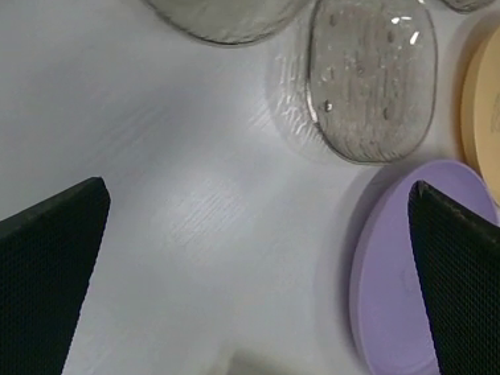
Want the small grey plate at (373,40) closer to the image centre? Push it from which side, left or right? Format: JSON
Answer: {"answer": "right"}
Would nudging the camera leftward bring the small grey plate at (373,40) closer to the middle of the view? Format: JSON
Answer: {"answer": "no"}
